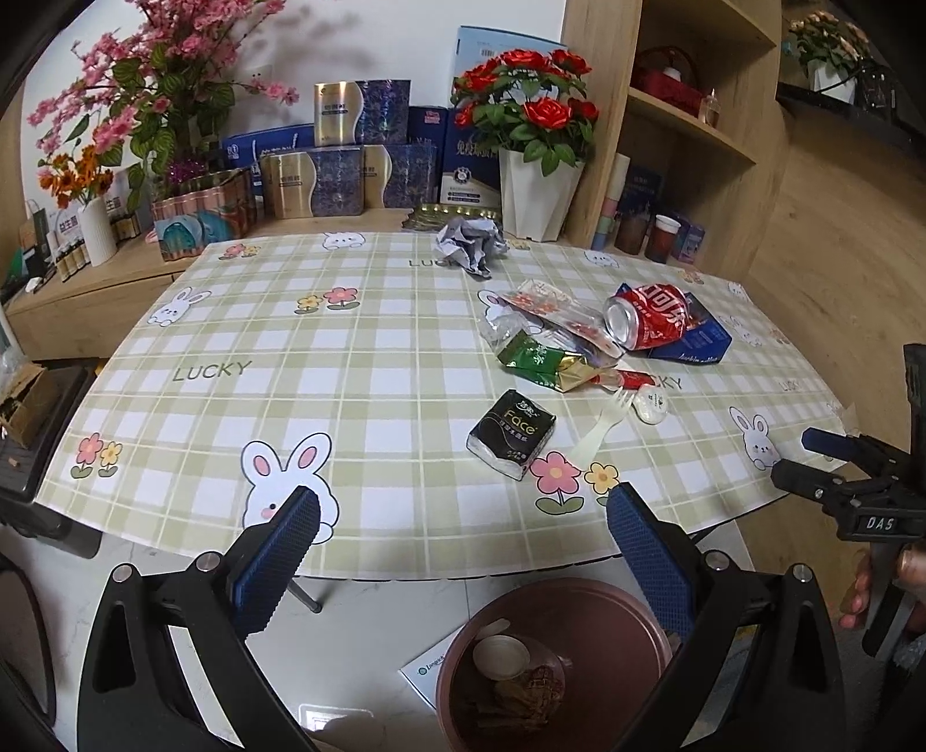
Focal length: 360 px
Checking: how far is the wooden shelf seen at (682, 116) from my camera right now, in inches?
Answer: 17.8
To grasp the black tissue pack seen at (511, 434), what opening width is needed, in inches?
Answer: 2.0
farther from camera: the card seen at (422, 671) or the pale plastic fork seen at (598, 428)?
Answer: card
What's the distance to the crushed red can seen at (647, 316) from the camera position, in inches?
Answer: 14.9
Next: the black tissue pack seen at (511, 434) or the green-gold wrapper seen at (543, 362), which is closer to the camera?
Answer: black tissue pack
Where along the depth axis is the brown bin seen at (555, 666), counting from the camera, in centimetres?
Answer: 43.1
